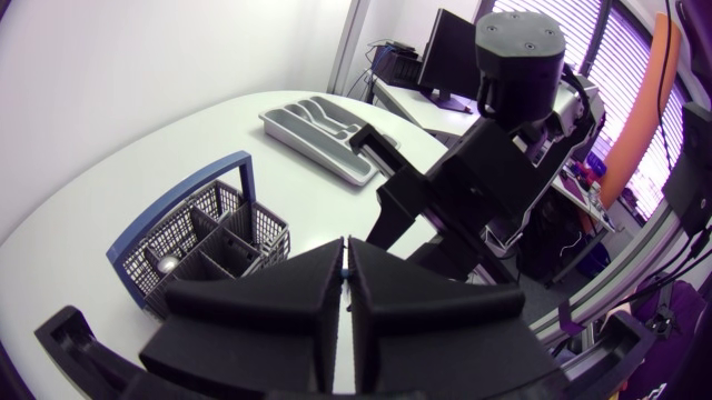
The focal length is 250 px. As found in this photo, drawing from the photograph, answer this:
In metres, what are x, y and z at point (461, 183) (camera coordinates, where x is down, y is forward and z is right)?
(0.001, 0.134, 0.066)

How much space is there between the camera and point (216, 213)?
1.301 feet

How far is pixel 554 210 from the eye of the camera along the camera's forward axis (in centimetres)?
148.0

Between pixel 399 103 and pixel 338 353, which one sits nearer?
pixel 338 353

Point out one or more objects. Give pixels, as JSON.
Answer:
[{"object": "grey wire cutlery basket", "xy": [211, 240]}, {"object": "grey drawer organizer", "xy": [323, 127]}]

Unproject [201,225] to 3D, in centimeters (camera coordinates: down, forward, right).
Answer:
(6.6, 33.4, -21.7)

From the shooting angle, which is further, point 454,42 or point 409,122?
point 454,42

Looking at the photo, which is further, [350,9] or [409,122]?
[409,122]

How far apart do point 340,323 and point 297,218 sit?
0.752 ft

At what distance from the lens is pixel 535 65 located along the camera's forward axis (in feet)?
0.297

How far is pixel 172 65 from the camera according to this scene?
547 millimetres

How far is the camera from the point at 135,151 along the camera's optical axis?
503 mm

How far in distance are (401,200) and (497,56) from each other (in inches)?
3.92

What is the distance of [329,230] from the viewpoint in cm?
50.2

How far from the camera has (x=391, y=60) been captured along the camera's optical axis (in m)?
1.322

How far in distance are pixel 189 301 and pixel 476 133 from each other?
118mm

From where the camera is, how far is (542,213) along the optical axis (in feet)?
5.248

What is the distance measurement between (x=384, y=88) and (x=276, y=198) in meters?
1.060
